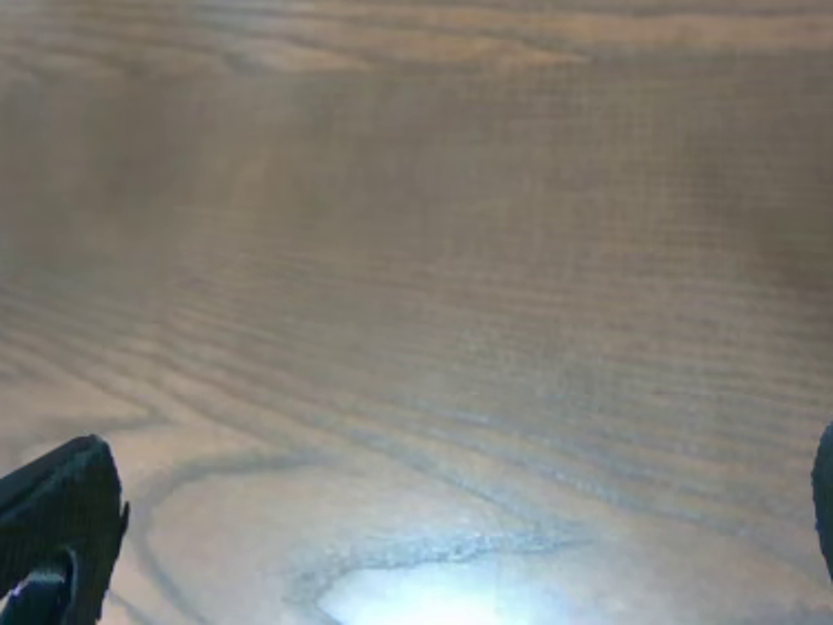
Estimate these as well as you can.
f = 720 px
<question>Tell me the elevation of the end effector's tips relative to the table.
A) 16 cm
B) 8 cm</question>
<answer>A</answer>
